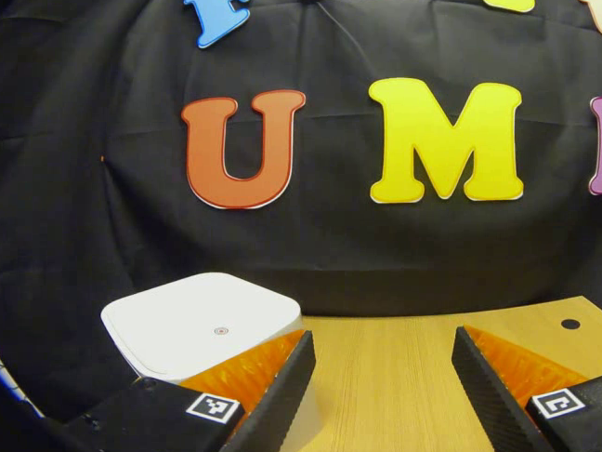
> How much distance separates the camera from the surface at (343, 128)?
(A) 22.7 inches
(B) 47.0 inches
A
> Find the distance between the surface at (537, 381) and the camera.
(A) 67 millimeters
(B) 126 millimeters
A
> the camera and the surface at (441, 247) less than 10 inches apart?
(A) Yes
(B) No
B
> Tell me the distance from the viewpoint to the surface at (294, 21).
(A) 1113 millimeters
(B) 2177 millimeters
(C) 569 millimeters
C
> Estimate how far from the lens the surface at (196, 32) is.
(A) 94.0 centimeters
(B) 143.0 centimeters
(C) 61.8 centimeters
C
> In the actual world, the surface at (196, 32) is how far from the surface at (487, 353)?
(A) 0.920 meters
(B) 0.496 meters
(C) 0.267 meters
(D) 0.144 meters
A
